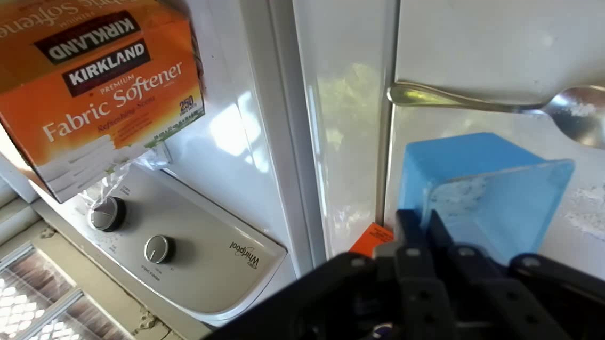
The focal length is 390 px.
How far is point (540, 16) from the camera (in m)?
0.20
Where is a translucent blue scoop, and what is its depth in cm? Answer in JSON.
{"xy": [475, 179], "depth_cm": 15.5}
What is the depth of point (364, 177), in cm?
38.7
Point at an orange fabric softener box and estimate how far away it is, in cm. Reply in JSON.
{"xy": [100, 89], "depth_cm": 34.9}
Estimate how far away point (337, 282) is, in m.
0.11
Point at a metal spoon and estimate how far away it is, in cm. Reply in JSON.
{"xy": [598, 118], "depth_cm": 20.4}
